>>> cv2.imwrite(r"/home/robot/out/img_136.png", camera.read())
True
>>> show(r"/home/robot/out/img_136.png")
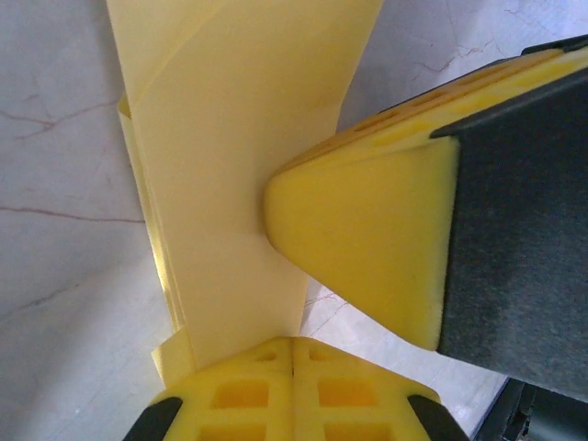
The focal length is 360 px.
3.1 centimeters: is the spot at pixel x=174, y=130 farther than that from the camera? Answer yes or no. yes
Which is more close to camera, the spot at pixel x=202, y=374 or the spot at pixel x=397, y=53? the spot at pixel x=202, y=374
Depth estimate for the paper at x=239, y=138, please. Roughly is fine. approximately 7 centimeters
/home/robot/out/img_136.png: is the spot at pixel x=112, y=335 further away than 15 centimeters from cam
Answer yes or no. no
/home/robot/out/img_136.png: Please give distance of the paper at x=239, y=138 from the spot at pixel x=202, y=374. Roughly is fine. approximately 5 centimeters
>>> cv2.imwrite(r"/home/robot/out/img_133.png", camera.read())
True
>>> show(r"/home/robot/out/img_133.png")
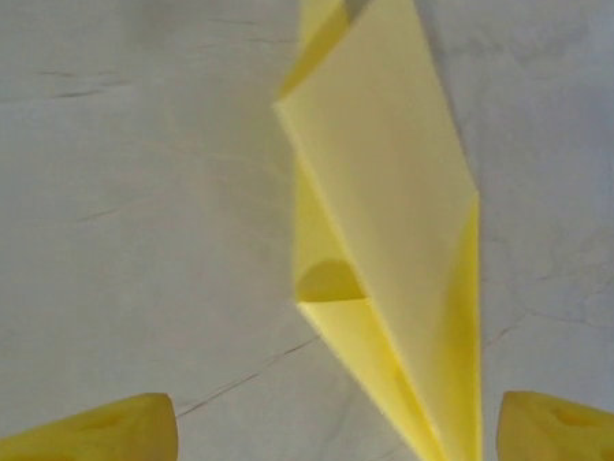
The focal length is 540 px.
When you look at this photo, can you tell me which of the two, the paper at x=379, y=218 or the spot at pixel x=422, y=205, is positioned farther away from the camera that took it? the spot at pixel x=422, y=205
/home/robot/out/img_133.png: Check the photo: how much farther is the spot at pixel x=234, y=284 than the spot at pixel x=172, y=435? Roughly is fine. approximately 5 centimeters
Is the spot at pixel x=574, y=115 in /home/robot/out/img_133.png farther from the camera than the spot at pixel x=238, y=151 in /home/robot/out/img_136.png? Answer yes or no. yes
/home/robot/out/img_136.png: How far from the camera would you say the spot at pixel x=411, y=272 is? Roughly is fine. approximately 6 centimeters
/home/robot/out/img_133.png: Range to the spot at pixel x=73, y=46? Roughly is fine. approximately 12 centimeters
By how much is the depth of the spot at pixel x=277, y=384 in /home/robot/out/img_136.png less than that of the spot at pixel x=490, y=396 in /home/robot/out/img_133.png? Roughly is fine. 16 centimeters
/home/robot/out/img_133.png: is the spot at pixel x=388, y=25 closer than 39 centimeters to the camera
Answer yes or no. yes
